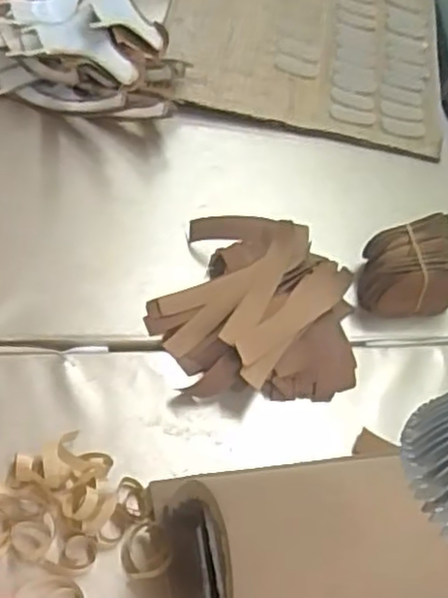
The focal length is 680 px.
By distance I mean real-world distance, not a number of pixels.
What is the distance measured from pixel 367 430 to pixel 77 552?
21.4 cm

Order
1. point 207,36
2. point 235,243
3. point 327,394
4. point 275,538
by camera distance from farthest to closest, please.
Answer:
point 207,36, point 235,243, point 327,394, point 275,538

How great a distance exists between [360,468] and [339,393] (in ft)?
0.389

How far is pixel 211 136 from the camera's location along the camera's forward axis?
0.631m

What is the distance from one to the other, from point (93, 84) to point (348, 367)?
1.097 ft

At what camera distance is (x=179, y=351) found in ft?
1.593

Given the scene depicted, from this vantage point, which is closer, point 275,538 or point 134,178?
point 275,538

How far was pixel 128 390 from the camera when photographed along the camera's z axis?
459mm

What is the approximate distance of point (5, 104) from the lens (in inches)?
23.74

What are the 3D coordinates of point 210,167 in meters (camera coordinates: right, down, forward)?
(-0.014, -0.111, 0.610)

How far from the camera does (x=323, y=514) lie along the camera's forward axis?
0.359 meters

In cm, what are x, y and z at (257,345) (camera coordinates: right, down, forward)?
(2.2, 3.4, 47.1)

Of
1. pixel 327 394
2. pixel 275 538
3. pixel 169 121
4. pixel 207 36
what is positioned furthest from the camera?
pixel 207 36

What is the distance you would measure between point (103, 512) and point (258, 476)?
3.74 inches

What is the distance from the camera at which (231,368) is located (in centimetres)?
46.3

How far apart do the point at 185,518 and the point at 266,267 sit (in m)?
0.198

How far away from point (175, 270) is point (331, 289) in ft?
0.399

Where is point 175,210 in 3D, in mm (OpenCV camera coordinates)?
(-42, -71, 577)

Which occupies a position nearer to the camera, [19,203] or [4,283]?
[4,283]

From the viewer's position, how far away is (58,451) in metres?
0.399

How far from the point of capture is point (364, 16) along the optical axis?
76.5 centimetres

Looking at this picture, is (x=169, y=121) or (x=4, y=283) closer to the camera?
(x=4, y=283)

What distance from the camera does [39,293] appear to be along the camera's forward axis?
49.1 cm
